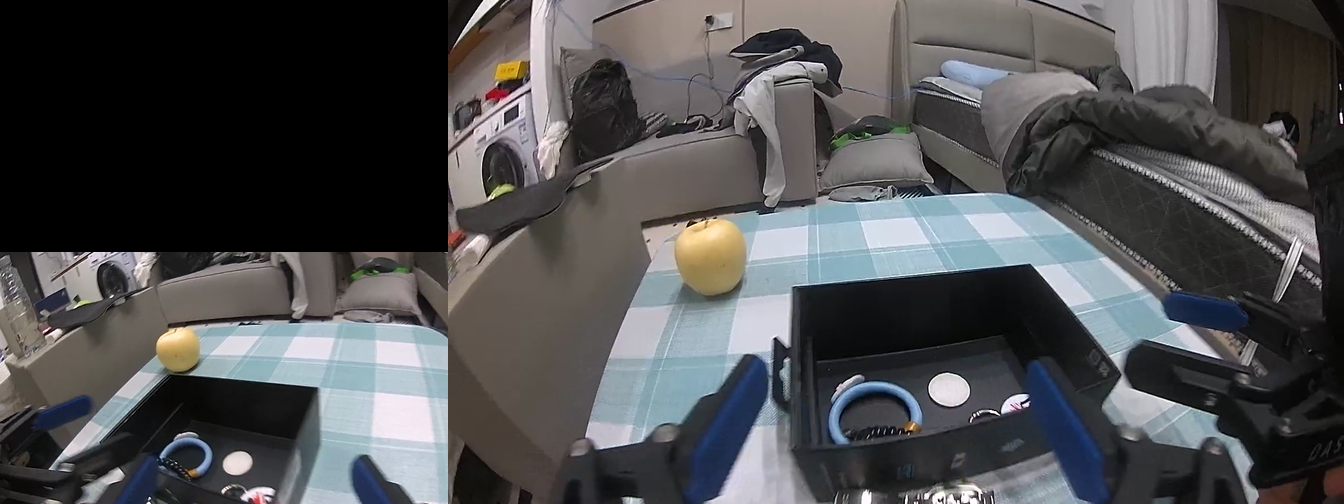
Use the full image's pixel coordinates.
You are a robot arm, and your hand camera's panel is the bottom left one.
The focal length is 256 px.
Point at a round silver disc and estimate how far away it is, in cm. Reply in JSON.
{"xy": [236, 462], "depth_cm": 24.6}
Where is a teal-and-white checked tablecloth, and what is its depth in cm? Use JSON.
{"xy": [393, 396], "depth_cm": 28.4}
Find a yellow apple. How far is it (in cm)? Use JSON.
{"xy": [178, 349], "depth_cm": 39.2}
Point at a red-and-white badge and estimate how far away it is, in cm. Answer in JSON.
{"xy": [259, 496], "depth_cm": 20.9}
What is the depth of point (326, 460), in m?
0.233
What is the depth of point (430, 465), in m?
0.194
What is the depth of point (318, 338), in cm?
44.2
